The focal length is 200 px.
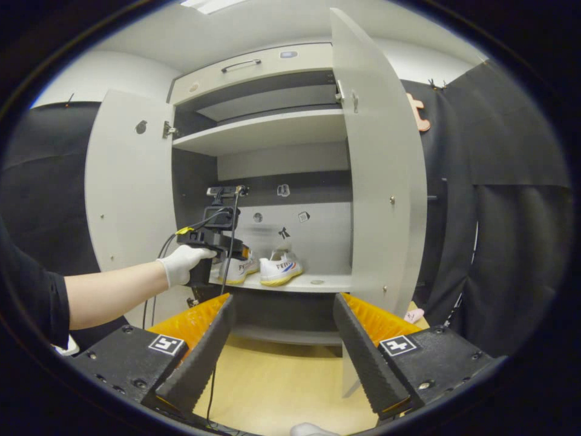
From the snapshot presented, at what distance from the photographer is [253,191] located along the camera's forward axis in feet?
2.330

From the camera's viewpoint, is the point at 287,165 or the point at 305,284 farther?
the point at 287,165

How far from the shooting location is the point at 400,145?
0.133 metres

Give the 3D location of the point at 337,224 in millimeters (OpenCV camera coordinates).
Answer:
(164, 25, 664)

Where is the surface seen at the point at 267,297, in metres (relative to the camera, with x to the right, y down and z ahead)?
(-0.089, 0.350, 0.697)

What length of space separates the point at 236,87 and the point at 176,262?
0.525 metres

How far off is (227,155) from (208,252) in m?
0.527

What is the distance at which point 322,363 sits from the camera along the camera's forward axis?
1.413ft

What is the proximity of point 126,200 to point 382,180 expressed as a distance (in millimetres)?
480

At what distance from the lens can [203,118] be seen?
58.8cm

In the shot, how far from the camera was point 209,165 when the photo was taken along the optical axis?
664 mm

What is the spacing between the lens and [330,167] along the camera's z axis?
64.1 cm

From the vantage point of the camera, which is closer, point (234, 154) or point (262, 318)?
point (262, 318)

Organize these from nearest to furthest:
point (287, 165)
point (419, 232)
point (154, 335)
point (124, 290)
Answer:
point (154, 335) → point (419, 232) → point (124, 290) → point (287, 165)

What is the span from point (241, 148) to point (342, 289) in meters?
0.594

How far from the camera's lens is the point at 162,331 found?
72mm

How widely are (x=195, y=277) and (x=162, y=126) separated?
46.8 cm

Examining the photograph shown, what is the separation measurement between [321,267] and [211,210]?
45.7 centimetres

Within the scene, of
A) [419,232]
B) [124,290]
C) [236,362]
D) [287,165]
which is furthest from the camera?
[287,165]

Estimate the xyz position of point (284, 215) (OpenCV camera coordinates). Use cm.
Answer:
(-2.3, -1.1, 70.0)

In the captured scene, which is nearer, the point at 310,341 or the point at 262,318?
the point at 310,341

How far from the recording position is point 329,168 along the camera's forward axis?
643 mm

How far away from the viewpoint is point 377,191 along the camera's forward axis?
214mm
